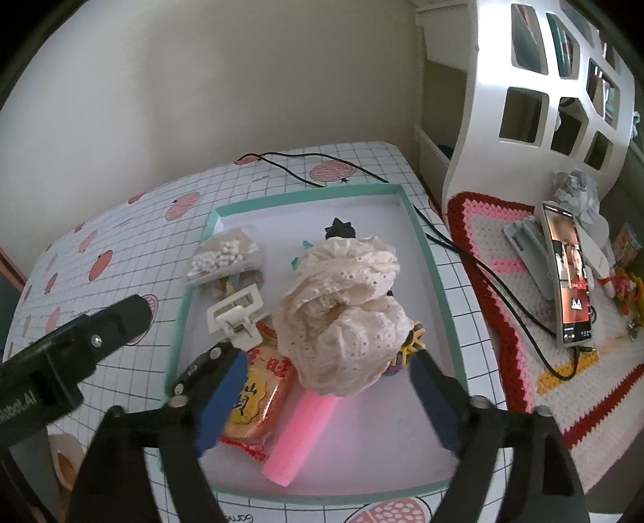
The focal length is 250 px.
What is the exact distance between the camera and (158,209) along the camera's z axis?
0.368 m

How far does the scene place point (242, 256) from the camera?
204 millimetres

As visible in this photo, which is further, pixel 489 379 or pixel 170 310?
pixel 170 310

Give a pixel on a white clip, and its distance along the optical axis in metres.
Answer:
(238, 312), 0.168 metres

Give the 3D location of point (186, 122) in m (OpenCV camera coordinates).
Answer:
(-0.305, -0.354, 0.392)

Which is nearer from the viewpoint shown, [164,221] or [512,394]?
[512,394]

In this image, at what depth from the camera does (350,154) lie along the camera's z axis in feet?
1.231

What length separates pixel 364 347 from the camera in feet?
0.393

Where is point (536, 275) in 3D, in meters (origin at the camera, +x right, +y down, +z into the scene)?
(0.251, -0.010, 0.217)

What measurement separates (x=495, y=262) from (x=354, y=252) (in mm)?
192

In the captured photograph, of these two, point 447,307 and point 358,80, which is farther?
point 358,80

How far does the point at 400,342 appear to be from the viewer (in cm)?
12.2

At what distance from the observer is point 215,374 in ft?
0.267

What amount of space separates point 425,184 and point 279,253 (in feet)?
1.263

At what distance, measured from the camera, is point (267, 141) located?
463 millimetres

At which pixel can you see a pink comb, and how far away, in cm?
(304, 431), 14.1 cm

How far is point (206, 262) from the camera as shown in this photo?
20.4 centimetres

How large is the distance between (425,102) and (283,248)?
425mm

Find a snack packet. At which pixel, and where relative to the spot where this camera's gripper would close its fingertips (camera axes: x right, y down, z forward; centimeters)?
[258, 396], offset (-4.8, 4.1, 2.5)

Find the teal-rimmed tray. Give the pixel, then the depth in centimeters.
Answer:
(423,246), 21.7 centimeters

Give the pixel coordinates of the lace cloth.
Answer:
(346,310)

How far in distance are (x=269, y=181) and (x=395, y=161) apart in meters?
0.203
